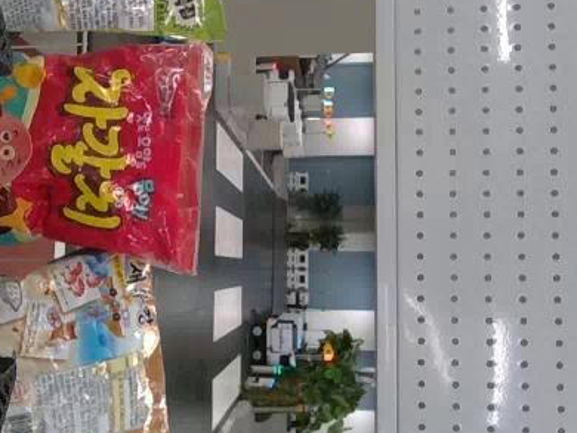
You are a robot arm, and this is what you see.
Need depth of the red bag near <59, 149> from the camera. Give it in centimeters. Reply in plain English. The red bag near <59, 149> sits about 40.2 cm away.
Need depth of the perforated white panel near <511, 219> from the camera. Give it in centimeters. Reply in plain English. The perforated white panel near <511, 219> sits about 45.2 cm away.
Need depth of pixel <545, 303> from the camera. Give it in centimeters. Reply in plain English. Pixel <545, 303> sits about 44.7 cm away.
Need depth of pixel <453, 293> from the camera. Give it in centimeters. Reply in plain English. Pixel <453, 293> sits about 45.1 cm away.
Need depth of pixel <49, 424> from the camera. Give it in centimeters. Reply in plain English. Pixel <49, 424> sits about 39.1 cm away.
